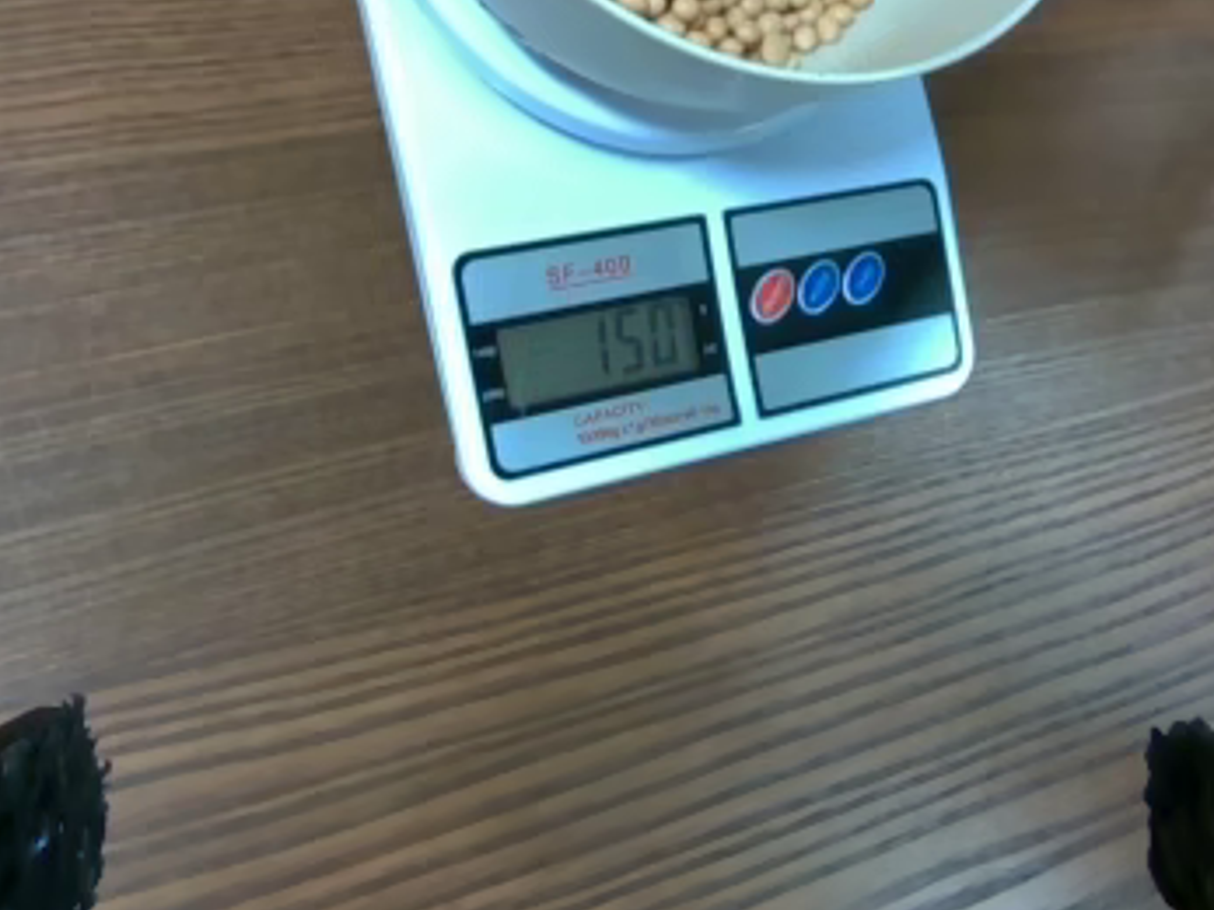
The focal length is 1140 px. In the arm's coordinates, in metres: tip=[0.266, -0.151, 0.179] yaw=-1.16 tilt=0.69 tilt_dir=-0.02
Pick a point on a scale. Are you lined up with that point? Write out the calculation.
Scale: at (694, 267)
Where the gripper would land if it went straight down: (385, 637)
Gap right in the image ≈ 0.071 m
Gap up in the image ≈ 0.093 m
Image right, in the arm's axes = (cos(yaw), sin(yaw)) = (cos(-1.16), sin(-1.16)) = (0.399, -0.917)
Image up, in the arm's axes = (-sin(yaw), cos(yaw)) = (0.917, 0.399)
Move = gap right * image right + gap up * image up = 0.071 * (0.399, -0.917) + 0.093 * (0.917, 0.399) = (0.114, -0.028) m
Goal = tip + move = (0.266, -0.151) + (0.114, -0.028) = (0.380, -0.179) m
Distance to move = sqrt(0.114^2 + (-0.028)^2) = 0.117 m
Lined up (within 0.02 m)? 0.117 >= 0.02, so no
